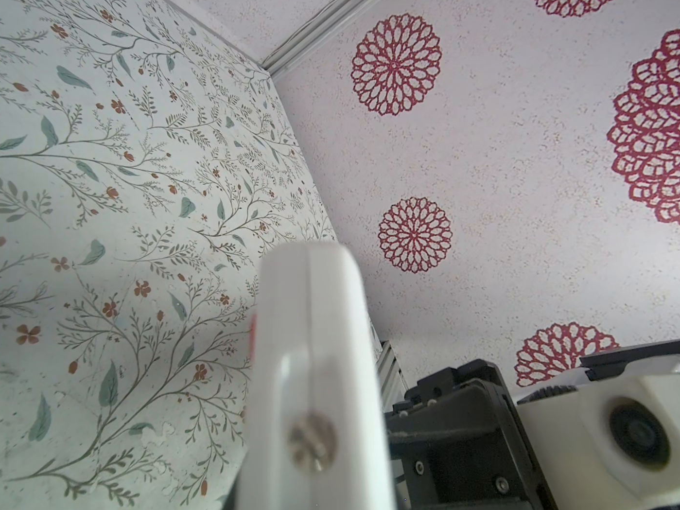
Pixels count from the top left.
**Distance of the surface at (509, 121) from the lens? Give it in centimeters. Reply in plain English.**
The depth of the surface at (509, 121) is 70.6cm.

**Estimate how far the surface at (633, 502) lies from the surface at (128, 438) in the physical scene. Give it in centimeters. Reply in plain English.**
The segment joining the surface at (128, 438) and the surface at (633, 502) has a length of 29.9cm.

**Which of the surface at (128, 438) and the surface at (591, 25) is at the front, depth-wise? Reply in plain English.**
Of the surface at (128, 438) and the surface at (591, 25), the camera is closer to the surface at (128, 438).

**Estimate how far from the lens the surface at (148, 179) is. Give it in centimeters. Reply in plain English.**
From the viewpoint of this photo, the surface at (148, 179) is 34.8cm away.

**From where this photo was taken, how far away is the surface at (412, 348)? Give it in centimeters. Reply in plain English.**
From where the picture was taken, the surface at (412, 348) is about 84.5cm away.

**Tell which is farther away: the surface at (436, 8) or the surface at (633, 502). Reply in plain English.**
Of the two, the surface at (436, 8) and the surface at (633, 502), the farther is the surface at (436, 8).

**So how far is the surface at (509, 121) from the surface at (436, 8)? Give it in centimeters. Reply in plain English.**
In the real scene, the surface at (509, 121) and the surface at (436, 8) are separated by 28.7cm, point to point.

